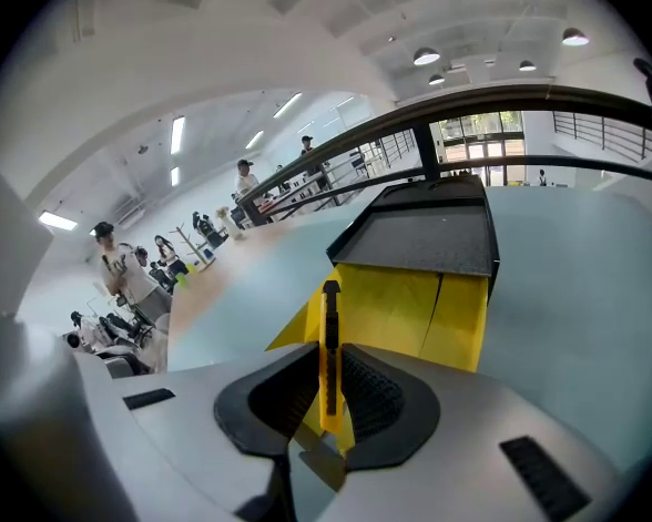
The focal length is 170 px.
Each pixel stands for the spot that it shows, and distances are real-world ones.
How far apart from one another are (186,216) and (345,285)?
520.1cm

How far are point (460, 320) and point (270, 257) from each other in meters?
0.547

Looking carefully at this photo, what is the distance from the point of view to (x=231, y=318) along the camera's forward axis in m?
0.373

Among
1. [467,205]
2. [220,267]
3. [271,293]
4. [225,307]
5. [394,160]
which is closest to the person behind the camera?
[467,205]

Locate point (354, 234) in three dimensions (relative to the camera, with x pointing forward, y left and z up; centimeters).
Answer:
(27.2, -4.7, 4.4)

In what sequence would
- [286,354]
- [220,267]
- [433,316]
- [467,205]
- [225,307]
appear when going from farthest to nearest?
[220,267]
[225,307]
[467,205]
[433,316]
[286,354]

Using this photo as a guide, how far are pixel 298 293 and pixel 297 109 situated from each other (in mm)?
5472

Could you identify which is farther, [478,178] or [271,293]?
[271,293]

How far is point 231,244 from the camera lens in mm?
1207

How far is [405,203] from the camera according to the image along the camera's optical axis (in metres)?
0.262

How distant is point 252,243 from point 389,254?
839mm

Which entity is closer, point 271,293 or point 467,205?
point 467,205

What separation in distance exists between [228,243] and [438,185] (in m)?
1.475

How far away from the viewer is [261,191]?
1.167 metres

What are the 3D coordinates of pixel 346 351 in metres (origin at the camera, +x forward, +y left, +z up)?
(0.094, -0.012, -0.055)

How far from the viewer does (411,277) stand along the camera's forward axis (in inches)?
8.63

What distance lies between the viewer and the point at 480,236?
5.69 inches

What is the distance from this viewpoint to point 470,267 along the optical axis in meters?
0.127

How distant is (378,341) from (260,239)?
815 millimetres

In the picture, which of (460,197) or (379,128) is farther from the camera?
(379,128)

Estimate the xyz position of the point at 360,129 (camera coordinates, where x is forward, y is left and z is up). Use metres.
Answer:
(0.534, -0.130, 0.501)

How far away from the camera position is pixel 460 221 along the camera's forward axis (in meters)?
0.180

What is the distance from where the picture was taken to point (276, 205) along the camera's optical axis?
1792 millimetres
